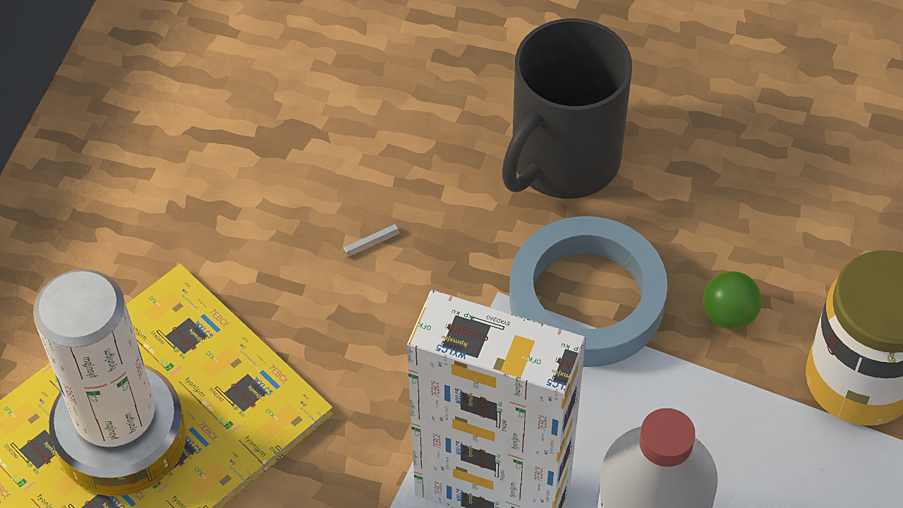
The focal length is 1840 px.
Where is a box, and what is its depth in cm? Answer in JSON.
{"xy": [492, 406], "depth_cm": 105.6}
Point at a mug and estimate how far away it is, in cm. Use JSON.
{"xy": [563, 133], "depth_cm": 126.0}
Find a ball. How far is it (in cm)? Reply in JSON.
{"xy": [732, 300], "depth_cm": 123.3}
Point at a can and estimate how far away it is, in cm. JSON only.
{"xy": [95, 356], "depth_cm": 107.0}
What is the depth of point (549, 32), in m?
1.284
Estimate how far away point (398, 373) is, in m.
1.246
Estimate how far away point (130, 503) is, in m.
1.183
